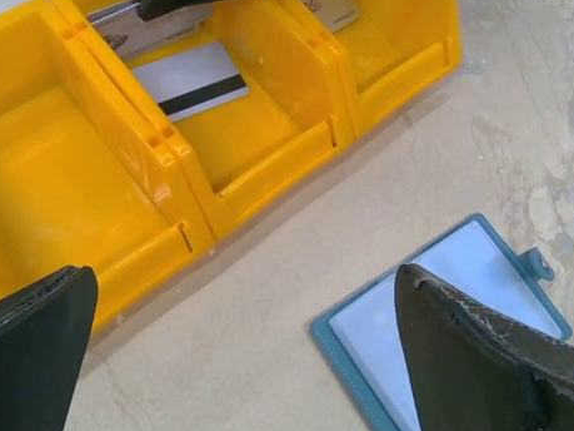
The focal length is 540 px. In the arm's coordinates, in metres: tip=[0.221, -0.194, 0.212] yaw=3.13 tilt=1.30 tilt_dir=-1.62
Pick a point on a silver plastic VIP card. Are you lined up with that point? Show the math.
Silver plastic VIP card: pixel (131, 35)
Going straight down, the gripper lands at: (211, 377)
Error right in the picture: about -0.070 m
Error up in the picture: about 0.224 m
Picture right, in the arm's axes = (cos(yaw), sin(yaw)) = (cos(3.13), sin(3.13)) = (-1.000, 0.012)
Picture up, in the arm's axes = (-sin(yaw), cos(yaw)) = (-0.012, -1.000)
Move = error right * picture right + error up * picture up = -0.070 * (-1.000, 0.012) + 0.224 * (-0.012, -1.000) = (0.067, -0.225) m
New position = tip + move = (0.221, -0.194) + (0.067, -0.225) = (0.288, -0.419) m
Distance to move = sqrt(0.067^2 + (-0.225)^2) = 0.235 m
Lined up (within 0.02 m)? 0.235 >= 0.02, so no
